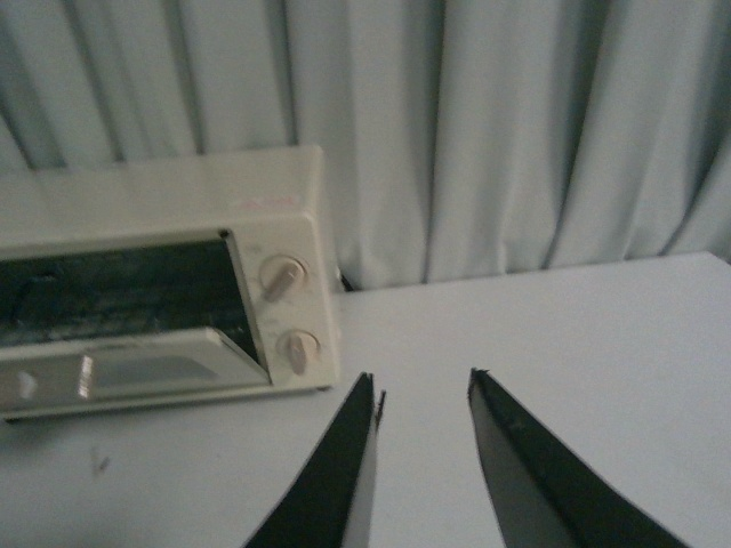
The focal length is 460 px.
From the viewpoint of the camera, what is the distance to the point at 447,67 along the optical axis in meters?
0.46

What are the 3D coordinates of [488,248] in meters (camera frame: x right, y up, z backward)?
(0.164, 0.042, -0.610)

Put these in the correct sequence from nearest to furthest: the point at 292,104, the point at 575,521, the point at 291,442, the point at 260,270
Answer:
the point at 575,521 → the point at 260,270 → the point at 291,442 → the point at 292,104

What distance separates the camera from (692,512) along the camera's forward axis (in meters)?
0.34

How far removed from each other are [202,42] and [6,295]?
30.5 cm

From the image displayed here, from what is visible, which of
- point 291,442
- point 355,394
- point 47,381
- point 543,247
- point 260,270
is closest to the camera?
point 355,394

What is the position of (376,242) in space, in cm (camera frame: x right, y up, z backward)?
(1.3, 4.7, -58.6)

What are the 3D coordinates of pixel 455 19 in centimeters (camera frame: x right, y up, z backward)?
(8.6, 25.0, -43.5)

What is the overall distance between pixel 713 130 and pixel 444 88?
13.48 inches

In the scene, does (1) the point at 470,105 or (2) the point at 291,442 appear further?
(1) the point at 470,105

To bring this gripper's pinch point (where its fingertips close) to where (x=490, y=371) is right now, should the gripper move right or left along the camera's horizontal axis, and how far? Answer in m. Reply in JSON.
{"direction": "right", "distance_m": 0.124}

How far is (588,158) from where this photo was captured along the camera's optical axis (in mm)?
533

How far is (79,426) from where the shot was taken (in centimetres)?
44.4

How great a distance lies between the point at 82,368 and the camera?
28.2 cm

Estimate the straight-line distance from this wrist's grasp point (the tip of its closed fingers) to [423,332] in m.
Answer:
0.45

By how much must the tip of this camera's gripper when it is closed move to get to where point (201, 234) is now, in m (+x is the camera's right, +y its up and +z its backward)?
(-0.133, 0.057, -0.244)

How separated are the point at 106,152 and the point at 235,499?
14.71 inches

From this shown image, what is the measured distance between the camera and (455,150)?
0.51 m

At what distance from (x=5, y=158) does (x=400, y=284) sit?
18.57 inches

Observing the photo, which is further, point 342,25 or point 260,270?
point 342,25

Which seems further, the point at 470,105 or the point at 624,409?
the point at 470,105

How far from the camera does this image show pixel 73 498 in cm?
37.9

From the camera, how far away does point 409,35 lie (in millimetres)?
455

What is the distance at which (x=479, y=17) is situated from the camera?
43.5 centimetres

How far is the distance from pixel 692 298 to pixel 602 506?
63.2 centimetres

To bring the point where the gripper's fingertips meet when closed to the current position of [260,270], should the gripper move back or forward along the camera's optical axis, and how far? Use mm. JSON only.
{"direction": "forward", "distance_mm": 264}

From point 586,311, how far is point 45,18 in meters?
0.64
